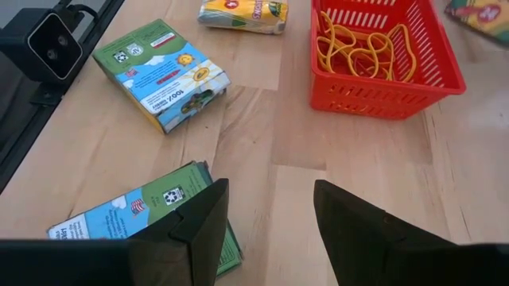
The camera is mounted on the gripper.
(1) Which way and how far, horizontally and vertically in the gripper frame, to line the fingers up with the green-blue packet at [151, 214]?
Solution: Left by 7.3cm, then down by 4.2cm
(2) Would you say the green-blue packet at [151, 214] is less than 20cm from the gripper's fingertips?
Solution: Yes
